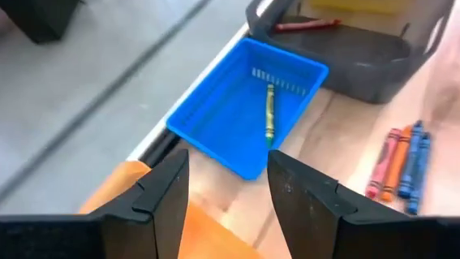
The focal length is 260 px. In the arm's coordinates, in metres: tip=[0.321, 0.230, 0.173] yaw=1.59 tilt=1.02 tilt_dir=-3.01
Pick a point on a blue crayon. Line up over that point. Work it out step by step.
Blue crayon: at (407, 174)
Where the gripper would land: (250, 246)
Gap right in the picture ≈ 0.156 m
Gap up in the picture ≈ 0.057 m
Picture right, in the arm's axes = (cos(yaw), sin(yaw)) = (cos(1.59), sin(1.59)) = (-0.019, 1.000)
Picture up, in the arm's axes = (-sin(yaw), cos(yaw)) = (-1.000, -0.019)
Move = gap right * picture right + gap up * picture up = 0.156 * (-0.019, 1.000) + 0.057 * (-1.000, -0.019) = (-0.060, 0.155) m
Target = tip + move = (0.321, 0.230) + (-0.060, 0.155) = (0.261, 0.385) m
Length of the move = sqrt((-0.060)^2 + 0.155^2) = 0.166 m
Lined up already (within 0.02 m)? 0.166 >= 0.02, so no
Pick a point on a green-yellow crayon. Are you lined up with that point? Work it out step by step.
Green-yellow crayon: at (270, 128)
Where the gripper would land: (250, 246)
Gap right in the picture ≈ 0.036 m
Gap up in the picture ≈ 0.121 m
Picture right, in the arm's axes = (cos(yaw), sin(yaw)) = (cos(1.59), sin(1.59)) = (-0.019, 1.000)
Picture up, in the arm's axes = (-sin(yaw), cos(yaw)) = (-1.000, -0.019)
Move = gap right * picture right + gap up * picture up = 0.036 * (-0.019, 1.000) + 0.121 * (-1.000, -0.019) = (-0.122, 0.034) m
Target = tip + move = (0.321, 0.230) + (-0.122, 0.034) = (0.199, 0.264) m
Length of the move = sqrt((-0.122)^2 + 0.034^2) = 0.127 m
Lined up (within 0.02 m)? 0.127 >= 0.02, so no
